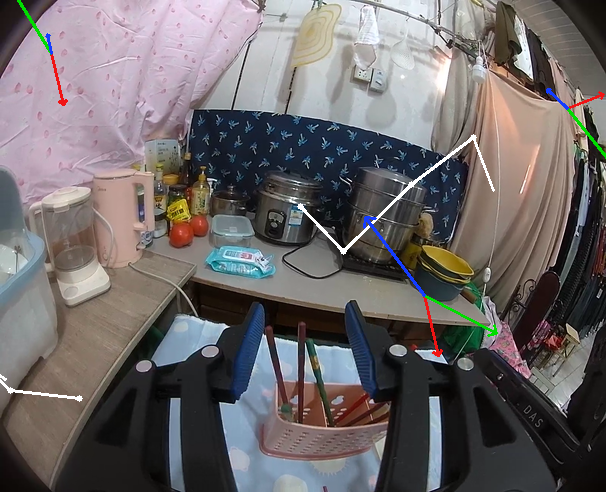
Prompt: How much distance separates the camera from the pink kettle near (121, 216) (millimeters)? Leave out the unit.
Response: 444

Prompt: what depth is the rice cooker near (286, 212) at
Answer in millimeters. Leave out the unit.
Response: 828

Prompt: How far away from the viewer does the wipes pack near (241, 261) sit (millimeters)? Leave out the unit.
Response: 647

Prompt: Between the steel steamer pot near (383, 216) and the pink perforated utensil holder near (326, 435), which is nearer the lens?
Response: pink perforated utensil holder

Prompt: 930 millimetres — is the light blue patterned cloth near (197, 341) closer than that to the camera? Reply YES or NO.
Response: YES

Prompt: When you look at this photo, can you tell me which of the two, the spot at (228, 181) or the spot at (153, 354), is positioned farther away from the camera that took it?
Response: spot at (228, 181)

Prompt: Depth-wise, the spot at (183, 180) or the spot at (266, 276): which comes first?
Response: spot at (266, 276)

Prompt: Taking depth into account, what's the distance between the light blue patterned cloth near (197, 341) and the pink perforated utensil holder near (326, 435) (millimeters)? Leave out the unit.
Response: 317

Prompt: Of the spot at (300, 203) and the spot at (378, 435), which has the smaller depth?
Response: spot at (378, 435)

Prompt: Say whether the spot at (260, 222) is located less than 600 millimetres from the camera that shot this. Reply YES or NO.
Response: NO

